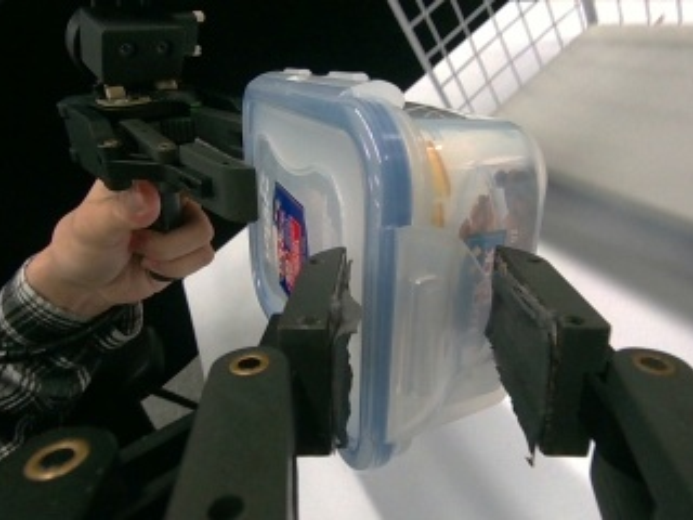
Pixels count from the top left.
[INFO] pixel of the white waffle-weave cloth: No white waffle-weave cloth in view
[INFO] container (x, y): column 399, row 204
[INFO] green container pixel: Green container not visible
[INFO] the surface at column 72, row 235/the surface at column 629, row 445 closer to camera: The surface at column 629, row 445
